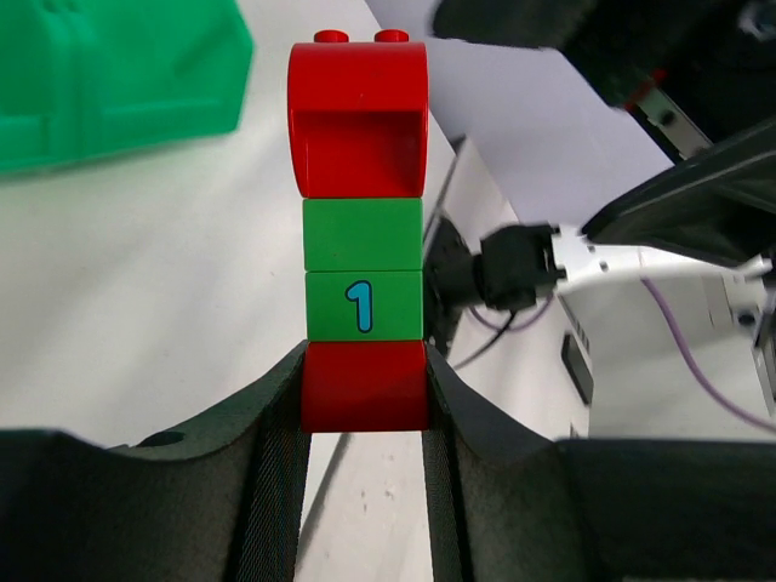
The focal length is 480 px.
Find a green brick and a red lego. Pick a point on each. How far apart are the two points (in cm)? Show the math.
Green brick: pixel (354, 233), depth ≈ 12.2 cm
Red lego: pixel (361, 387), depth ≈ 11.8 cm
Gap across the image ≈ 3.9 cm
Depth gap = 12.2 − 11.8 = 0.4 cm
Straight-line distance = √(gap across the image² + depth gap²) = √(3.9² + 0.4²) = 3.9 cm
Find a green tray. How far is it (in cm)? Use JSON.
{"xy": [87, 84], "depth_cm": 23.8}
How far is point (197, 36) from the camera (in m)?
0.324
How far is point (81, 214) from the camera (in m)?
0.284
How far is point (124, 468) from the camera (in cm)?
4.2
